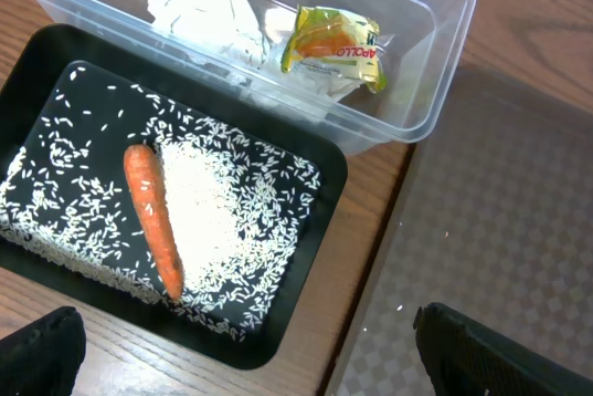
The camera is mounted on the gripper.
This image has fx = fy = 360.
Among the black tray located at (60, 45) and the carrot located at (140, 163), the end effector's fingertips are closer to the carrot.
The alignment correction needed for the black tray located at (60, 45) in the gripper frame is 156 mm left and 55 mm up.
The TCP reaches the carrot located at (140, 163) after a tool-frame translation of 84 mm left, 29 mm down and 196 mm forward.
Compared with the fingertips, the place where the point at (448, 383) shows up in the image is lower.
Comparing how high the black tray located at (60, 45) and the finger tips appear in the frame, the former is higher.
